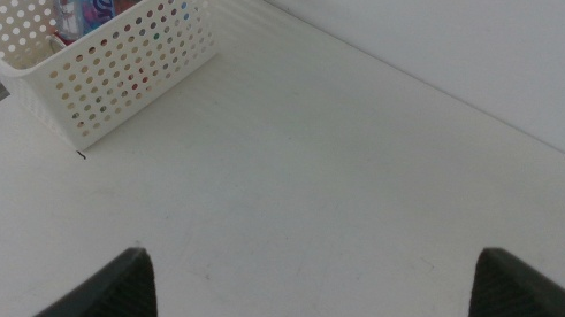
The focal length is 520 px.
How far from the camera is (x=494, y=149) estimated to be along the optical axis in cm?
58.8

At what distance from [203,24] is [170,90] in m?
0.093

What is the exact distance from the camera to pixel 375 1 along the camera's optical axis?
62.8cm

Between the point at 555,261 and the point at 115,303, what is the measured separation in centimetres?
50.7

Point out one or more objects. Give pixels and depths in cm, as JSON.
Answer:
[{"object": "basket", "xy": [113, 63], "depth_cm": 55.7}]

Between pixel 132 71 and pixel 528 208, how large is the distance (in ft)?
1.475

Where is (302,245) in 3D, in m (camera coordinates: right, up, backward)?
(0.020, -0.087, -0.521)

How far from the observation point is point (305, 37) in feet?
2.351

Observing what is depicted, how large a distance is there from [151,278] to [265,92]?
1.801 feet

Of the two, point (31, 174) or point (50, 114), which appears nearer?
point (50, 114)

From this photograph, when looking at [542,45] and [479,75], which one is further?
[479,75]

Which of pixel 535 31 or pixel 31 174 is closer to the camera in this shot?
pixel 535 31

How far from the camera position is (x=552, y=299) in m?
0.092

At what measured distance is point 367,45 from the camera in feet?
2.258

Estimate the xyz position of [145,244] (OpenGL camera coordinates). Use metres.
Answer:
(-0.139, -0.087, -0.528)

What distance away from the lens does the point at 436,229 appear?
52.9 centimetres

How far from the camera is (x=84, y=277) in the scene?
507 millimetres

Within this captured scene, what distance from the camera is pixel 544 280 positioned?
10.0 cm
